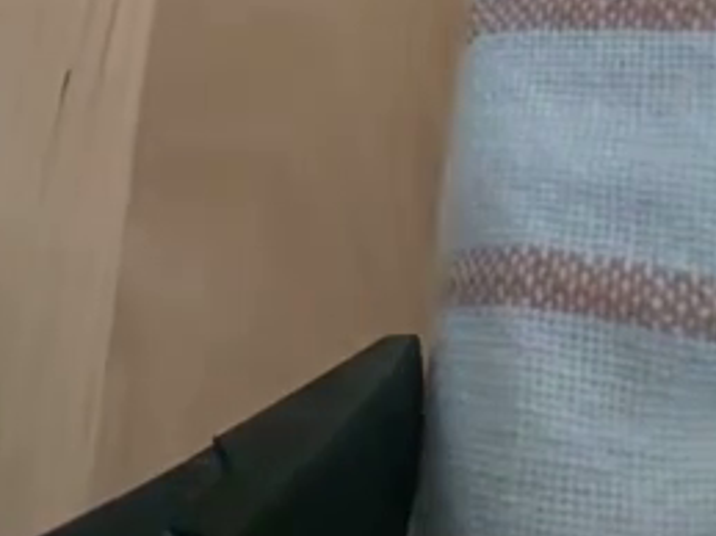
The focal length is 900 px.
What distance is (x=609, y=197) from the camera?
9.1 centimetres

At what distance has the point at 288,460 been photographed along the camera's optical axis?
0.246 feet

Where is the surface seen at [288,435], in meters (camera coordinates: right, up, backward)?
(-0.005, -0.014, -0.080)

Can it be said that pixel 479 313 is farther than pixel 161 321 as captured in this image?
No

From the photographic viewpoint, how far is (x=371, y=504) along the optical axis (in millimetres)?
86

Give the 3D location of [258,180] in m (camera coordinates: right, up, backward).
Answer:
(-0.014, 0.013, -0.143)

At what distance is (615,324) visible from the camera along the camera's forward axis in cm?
8.8

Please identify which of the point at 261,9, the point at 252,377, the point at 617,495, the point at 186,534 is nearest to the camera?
the point at 186,534

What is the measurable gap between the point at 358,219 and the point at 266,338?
2.1 cm

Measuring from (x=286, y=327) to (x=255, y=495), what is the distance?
64 mm

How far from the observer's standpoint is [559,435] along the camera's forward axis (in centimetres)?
8.9

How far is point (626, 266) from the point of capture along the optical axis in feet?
0.289

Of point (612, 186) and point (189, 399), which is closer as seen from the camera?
point (612, 186)

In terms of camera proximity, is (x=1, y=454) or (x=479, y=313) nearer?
(x=479, y=313)

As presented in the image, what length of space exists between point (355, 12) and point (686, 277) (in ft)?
0.272

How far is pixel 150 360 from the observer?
137mm

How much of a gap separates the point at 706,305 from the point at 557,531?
0.027 meters

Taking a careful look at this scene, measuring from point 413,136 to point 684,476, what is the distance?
0.070 meters

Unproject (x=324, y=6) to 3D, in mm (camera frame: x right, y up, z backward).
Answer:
(-5, 43, -151)

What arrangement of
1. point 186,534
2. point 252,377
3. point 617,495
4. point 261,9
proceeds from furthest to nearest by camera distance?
point 261,9, point 252,377, point 617,495, point 186,534

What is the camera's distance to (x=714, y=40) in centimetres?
8.9

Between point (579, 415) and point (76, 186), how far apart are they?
94mm

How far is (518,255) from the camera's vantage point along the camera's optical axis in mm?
93
